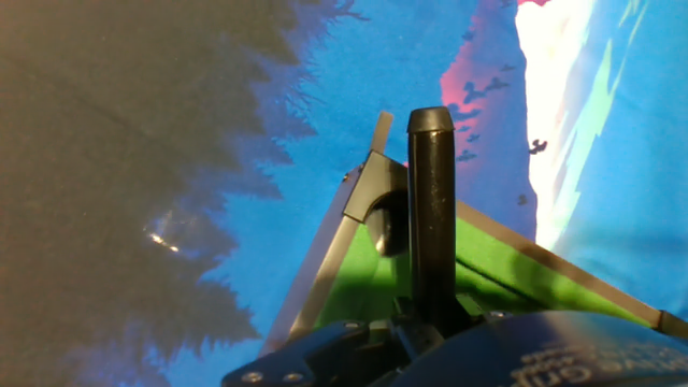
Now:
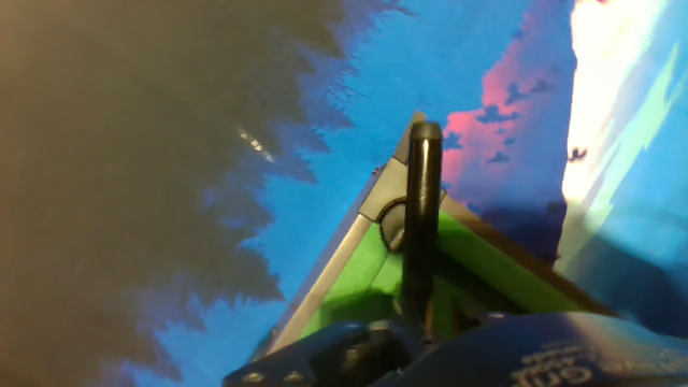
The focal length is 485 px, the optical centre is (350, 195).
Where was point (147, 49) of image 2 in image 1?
[75, 64]
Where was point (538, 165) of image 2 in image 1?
[504, 160]
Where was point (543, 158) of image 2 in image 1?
[508, 154]
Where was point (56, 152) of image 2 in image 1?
out of view
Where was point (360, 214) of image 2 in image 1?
[346, 216]
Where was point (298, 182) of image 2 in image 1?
[261, 199]
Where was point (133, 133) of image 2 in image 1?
[62, 160]
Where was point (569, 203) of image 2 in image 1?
[538, 194]
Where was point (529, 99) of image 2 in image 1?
[486, 96]
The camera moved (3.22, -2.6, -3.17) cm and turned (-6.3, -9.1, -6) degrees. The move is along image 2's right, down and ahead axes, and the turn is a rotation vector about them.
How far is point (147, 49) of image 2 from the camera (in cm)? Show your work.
Same point in image 1: (75, 64)
Lens distortion: small
With the camera's turn undone = (75, 64) rotated by (6.3, 9.1, 6) degrees = (178, -7)
Shift in y = -7 - 49 = -56 px
Pixels from centre = -7 - 195 = -202 px
Depth = (focal length * move down - pixels from centre * move ahead) / shift = (485 * (-2.6) - (-202) * (-3.17)) / (-56) = (-1261 - 640.34) / (-56) = -1901.34 / (-56) = 34.0 cm
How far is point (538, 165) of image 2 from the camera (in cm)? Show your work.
Same point in image 1: (504, 160)
Lens distortion: small
With the camera's turn undone = (504, 160) rotated by (6.3, 9.1, 6) degrees = (603, 123)
Shift in x = 603 - 538 = 65 px
Pixels from centre = 603 - 350 = 253 px
Depth = (focal length * move right - pixels from centre * move ahead) / shift = (485 * 3.22 - 253 * (-3.17)) / 65 = (1561.7 - (-802.01)) / 65 = 2363.71 / 65 = 36.4 cm
